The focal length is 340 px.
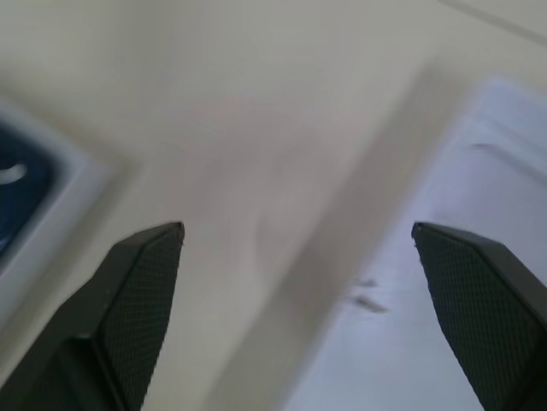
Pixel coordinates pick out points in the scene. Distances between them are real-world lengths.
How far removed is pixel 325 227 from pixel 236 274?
0.04m

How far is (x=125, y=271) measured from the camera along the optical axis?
0.217 ft

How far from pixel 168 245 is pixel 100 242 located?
0.236 feet

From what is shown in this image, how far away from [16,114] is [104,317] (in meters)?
0.14

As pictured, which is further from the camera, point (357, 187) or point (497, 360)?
point (357, 187)

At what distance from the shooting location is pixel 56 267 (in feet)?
0.46

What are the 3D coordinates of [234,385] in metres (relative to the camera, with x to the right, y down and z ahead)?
(-0.013, 0.071, 0.132)

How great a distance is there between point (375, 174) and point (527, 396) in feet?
0.32

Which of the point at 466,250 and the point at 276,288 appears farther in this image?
the point at 276,288

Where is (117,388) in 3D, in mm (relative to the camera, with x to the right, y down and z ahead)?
(-27, 33, 60)

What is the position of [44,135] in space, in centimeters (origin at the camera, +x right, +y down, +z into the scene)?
(-10.0, -3.1, 15.0)

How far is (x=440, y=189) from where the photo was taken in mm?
141

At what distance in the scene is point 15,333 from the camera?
13.8 cm

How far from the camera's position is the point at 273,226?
0.476 ft

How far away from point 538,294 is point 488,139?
104mm

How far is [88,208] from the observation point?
0.14 meters

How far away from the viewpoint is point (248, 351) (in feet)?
0.44

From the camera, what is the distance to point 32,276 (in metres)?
0.14

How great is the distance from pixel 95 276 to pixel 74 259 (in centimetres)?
9.1

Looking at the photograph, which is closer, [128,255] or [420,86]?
[128,255]

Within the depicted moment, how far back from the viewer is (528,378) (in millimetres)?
59
